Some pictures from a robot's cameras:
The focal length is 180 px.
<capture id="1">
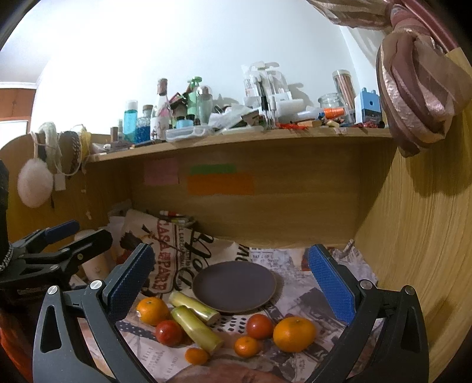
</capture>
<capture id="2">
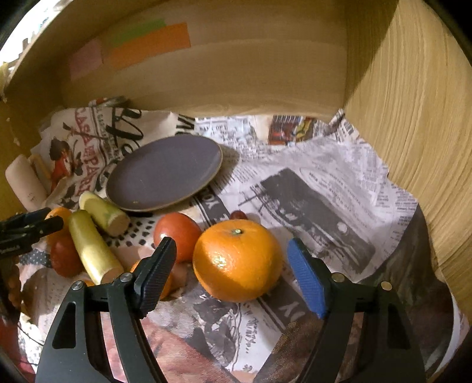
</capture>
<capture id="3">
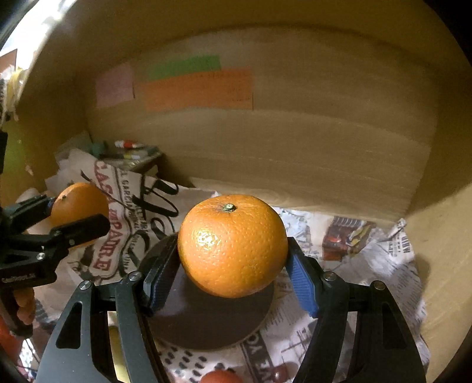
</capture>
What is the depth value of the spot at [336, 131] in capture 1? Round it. The camera sees the spot at [336, 131] in capture 1 at a depth of 24 centimeters.
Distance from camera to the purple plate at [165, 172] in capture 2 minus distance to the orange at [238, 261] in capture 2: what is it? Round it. The depth of the purple plate at [165, 172] in capture 2 exceeds that of the orange at [238, 261] in capture 2 by 17 centimeters.
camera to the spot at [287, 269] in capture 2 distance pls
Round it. The spot at [287, 269] in capture 2 appears at a camera distance of 14 centimeters.
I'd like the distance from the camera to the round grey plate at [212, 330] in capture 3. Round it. From where the picture was taken, the round grey plate at [212, 330] in capture 3 is about 17 centimeters away.
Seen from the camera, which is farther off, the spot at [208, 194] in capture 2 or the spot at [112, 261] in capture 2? Of the spot at [208, 194] in capture 2 and the spot at [112, 261] in capture 2, the one sitting further away is the spot at [208, 194] in capture 2.
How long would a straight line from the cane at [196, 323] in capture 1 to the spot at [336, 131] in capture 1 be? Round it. The Euclidean distance from the cane at [196, 323] in capture 1 to the spot at [336, 131] in capture 1 measures 39 centimeters.
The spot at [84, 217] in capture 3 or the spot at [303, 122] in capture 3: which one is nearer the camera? Between the spot at [303, 122] in capture 3 and the spot at [84, 217] in capture 3, the nearer to the camera turns out to be the spot at [84, 217] in capture 3.
